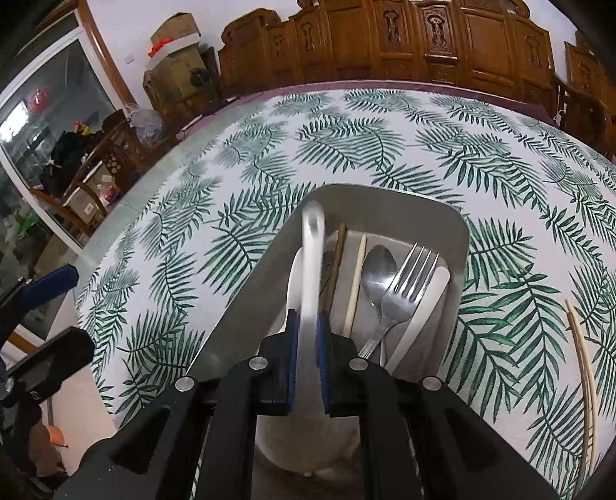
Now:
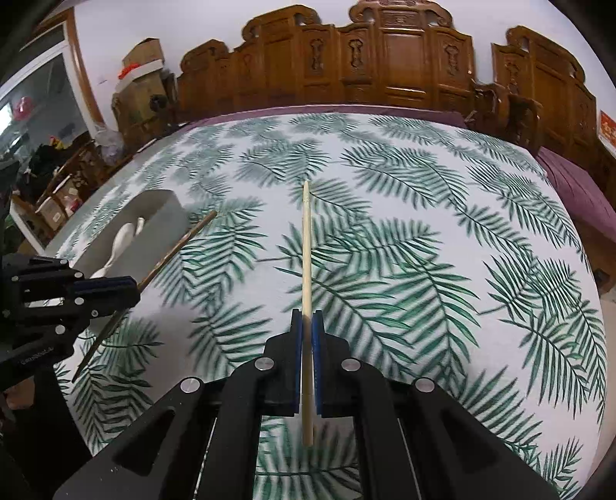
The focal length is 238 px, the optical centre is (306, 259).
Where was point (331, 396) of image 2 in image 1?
on the gripper
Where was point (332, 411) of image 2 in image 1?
on the gripper
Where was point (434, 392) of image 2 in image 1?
on the gripper
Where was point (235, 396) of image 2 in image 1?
on the gripper
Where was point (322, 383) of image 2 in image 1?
on the gripper
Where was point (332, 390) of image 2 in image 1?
on the gripper
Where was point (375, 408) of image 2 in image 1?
on the gripper
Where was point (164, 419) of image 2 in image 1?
on the gripper
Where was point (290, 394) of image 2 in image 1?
on the gripper
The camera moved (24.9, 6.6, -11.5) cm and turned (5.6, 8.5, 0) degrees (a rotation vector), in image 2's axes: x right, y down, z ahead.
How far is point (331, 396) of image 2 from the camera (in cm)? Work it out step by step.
Same point in image 1: it moves with the camera, so can't triangulate
Depth ≈ 6.9 cm
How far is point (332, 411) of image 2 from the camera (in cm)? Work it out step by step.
Same point in image 1: it moves with the camera, so can't triangulate
Depth ≈ 6.7 cm
